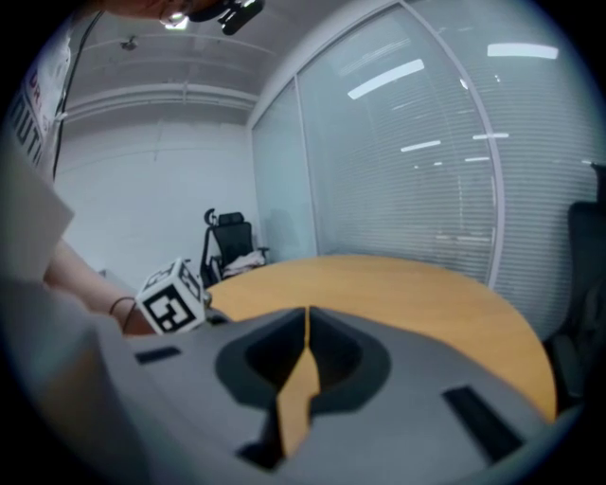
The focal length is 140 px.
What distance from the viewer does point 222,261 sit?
1.643 metres

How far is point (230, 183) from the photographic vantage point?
1805mm

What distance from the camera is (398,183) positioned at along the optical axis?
587mm

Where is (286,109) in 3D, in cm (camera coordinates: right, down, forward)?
(-18.3, -123.5, 107.6)

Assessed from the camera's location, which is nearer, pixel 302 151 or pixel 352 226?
pixel 352 226

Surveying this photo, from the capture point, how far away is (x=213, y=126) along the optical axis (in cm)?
155.4

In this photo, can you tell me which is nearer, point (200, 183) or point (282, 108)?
point (282, 108)

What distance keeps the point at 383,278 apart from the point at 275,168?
141.6cm

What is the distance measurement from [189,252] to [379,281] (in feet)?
6.809

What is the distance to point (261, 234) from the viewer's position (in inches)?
77.87

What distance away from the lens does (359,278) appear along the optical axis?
20.66 inches

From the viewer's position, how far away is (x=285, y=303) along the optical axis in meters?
0.398

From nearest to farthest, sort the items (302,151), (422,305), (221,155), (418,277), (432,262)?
(422,305) < (418,277) < (432,262) < (302,151) < (221,155)

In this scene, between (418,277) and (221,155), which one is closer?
(418,277)

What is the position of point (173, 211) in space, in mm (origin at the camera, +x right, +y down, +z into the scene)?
(-1656, -347, 1403)

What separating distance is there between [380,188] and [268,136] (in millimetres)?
1408

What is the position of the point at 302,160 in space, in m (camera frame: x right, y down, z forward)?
(-0.026, -0.631, 1.061)

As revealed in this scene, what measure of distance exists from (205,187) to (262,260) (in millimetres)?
1247

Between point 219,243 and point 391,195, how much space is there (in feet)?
6.056

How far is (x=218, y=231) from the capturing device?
1.648m

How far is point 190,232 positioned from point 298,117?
179.1 cm

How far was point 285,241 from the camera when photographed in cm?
149.4

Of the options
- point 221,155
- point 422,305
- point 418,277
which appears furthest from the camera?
point 221,155
